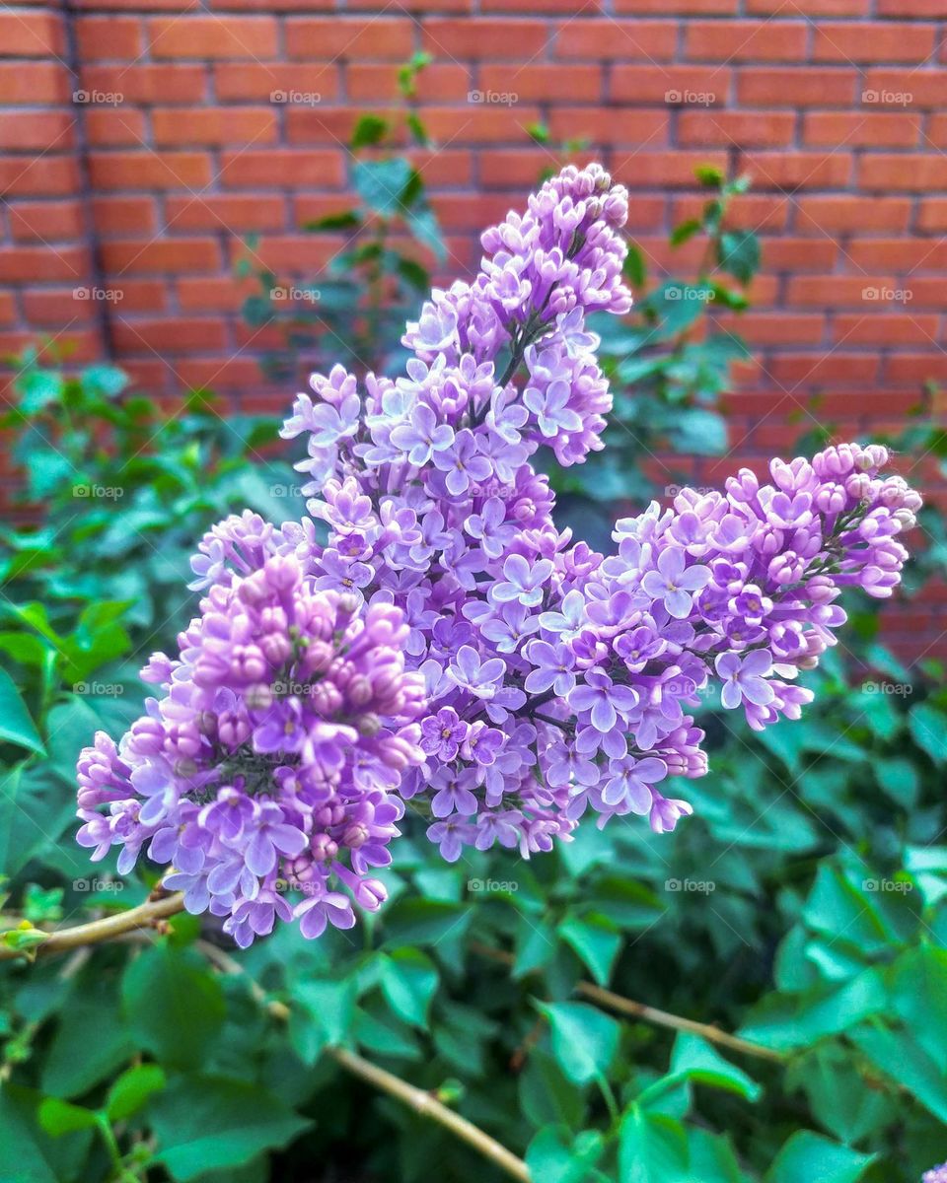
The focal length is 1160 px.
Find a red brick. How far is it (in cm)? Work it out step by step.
Pixel: (872, 41)
Endpoints: (813, 41), (933, 41)
Size in pixels = 933 - 813 = 120 px
Actual size ≈ 24.0 cm
Depth = focal length · actual size / size in pixels = 1160 · 24.0 / 120 = 232.0 cm
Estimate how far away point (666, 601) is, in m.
0.883
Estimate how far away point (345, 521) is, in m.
0.937
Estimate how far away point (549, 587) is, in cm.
95.0
